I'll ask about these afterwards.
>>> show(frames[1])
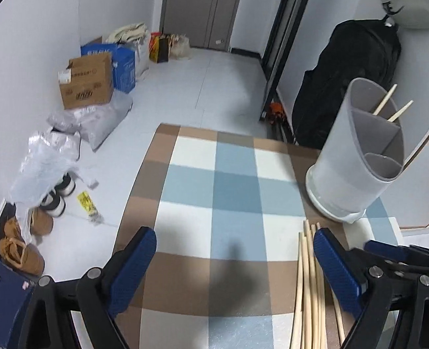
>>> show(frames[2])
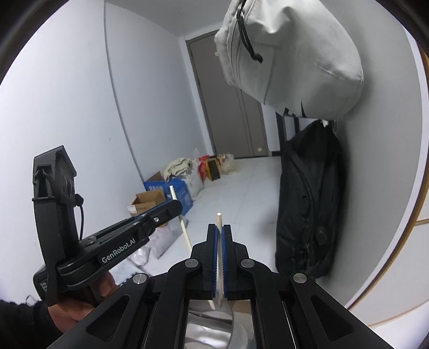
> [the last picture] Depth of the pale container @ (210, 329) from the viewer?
Maybe 203 mm.
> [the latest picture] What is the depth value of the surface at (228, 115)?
Around 2262 mm.
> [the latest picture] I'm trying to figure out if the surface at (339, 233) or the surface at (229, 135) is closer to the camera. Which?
The closer one is the surface at (339, 233).
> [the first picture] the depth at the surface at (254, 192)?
Somewhere near 264 mm.
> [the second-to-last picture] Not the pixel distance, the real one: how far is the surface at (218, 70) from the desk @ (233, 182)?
Close to 1583 mm.
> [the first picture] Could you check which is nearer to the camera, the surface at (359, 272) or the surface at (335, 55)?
The surface at (359, 272) is closest.
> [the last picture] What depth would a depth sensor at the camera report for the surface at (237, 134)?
That's 2346 mm.
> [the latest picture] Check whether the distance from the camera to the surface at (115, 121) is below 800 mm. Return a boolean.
false
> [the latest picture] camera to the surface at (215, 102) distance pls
It's roughly 2238 mm from the lens.
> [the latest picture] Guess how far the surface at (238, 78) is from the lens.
Roughly 232 mm.
